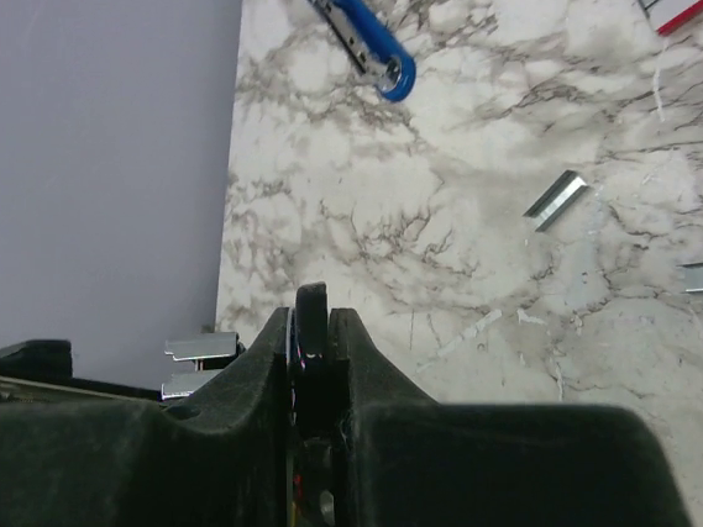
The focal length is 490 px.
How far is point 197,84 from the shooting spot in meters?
0.65

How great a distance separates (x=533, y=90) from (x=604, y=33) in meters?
0.05

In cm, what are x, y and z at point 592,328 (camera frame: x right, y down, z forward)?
(12.7, 3.4, 25.8)

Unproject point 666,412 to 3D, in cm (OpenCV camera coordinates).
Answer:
(14.8, 7.0, 23.0)

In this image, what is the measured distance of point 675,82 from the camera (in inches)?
8.91

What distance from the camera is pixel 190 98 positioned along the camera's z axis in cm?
64.9

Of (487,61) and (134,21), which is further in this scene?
(134,21)

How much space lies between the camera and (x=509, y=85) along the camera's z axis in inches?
11.75

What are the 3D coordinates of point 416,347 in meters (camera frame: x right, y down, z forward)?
(0.049, 0.063, 0.365)

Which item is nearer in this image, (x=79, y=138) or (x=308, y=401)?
(x=308, y=401)

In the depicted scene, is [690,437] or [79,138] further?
[79,138]

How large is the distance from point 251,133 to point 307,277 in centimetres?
22.1

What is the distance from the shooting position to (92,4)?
56.3 cm

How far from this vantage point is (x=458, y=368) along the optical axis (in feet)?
1.09

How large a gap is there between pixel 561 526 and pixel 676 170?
24.7 centimetres

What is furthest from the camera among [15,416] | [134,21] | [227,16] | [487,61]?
[227,16]

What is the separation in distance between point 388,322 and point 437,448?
1.184 feet

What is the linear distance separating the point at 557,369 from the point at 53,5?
0.64 m

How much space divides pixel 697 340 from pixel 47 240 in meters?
0.65

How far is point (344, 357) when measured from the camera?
0.335ft

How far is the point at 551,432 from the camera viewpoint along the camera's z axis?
3.4cm

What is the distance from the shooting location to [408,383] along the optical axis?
3.48 inches

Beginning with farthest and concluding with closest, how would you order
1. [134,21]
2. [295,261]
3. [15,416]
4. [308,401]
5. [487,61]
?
1. [134,21]
2. [295,261]
3. [487,61]
4. [308,401]
5. [15,416]
